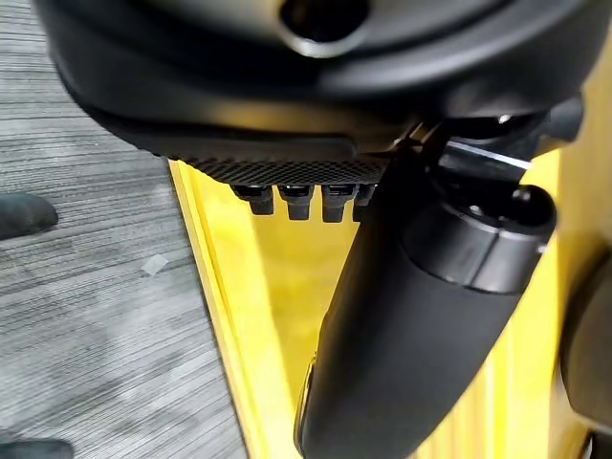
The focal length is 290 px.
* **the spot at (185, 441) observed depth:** 25.2 inches
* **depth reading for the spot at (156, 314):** 22.9 inches
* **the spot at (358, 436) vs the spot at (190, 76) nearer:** the spot at (190, 76)
